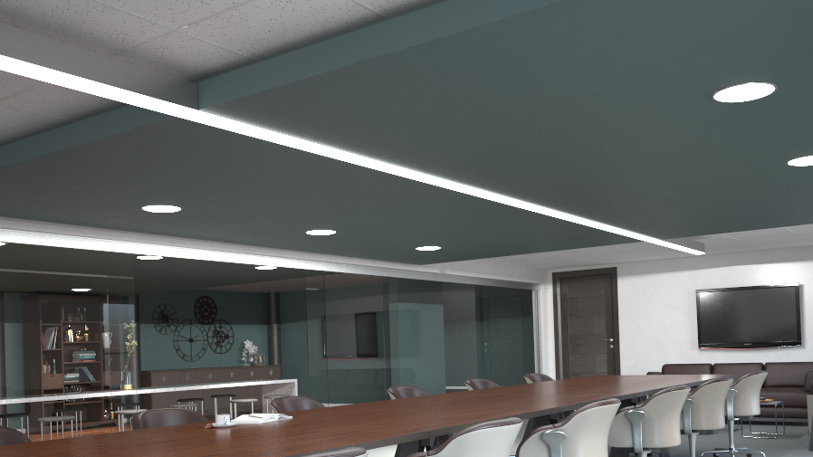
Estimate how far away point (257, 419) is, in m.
3.989
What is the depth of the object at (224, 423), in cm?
373.6
